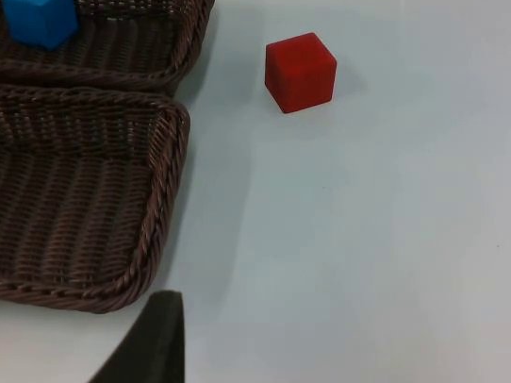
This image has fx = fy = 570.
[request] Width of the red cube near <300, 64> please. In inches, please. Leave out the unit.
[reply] 2.8
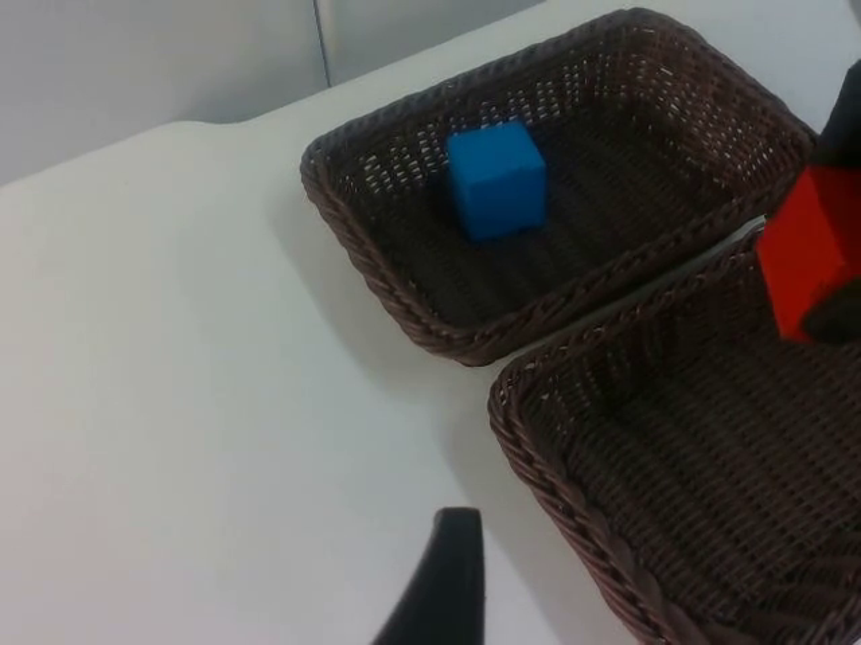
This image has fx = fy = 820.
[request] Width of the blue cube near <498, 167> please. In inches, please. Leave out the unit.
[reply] 2.2
